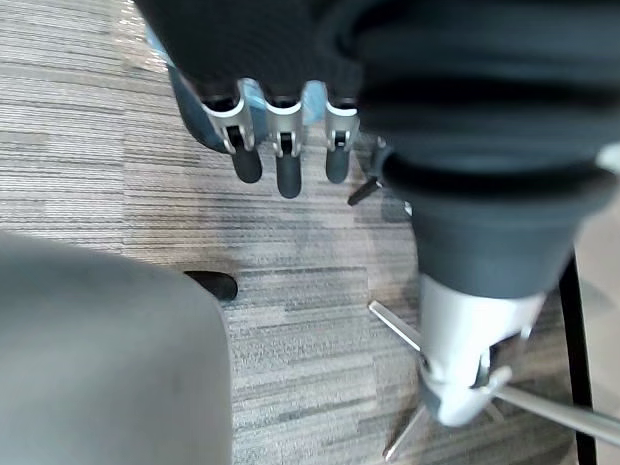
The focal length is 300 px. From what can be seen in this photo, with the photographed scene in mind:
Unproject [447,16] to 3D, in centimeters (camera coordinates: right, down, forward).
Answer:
(2.1, -3.3, 4.6)

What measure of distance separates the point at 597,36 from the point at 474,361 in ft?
0.366

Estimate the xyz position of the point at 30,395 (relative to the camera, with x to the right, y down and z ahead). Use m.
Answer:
(-0.074, 0.043, 0.081)

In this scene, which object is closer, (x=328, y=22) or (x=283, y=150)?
(x=328, y=22)

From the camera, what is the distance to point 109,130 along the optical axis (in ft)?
1.785

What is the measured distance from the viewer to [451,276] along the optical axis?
97 millimetres

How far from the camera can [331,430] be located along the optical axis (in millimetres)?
601

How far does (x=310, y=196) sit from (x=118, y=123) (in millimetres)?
370

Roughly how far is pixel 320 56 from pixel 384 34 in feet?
0.049

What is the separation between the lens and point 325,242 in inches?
25.71

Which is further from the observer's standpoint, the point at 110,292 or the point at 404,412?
the point at 404,412

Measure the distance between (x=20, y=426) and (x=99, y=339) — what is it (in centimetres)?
2.9

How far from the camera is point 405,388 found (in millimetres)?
667

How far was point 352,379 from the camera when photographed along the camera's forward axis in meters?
0.630

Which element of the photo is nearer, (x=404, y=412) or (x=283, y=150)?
(x=283, y=150)

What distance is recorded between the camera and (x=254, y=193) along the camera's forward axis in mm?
616

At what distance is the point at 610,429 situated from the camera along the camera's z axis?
36.2 cm

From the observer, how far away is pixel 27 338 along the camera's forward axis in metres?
0.086

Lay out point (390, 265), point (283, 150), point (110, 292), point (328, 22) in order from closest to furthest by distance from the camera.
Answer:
point (328, 22) → point (110, 292) → point (283, 150) → point (390, 265)

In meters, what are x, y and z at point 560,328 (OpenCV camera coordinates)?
(0.720, 0.276, 0.843)

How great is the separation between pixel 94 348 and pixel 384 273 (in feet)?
2.101

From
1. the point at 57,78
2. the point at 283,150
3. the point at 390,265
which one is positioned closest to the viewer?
the point at 283,150

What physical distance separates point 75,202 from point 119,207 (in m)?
0.062
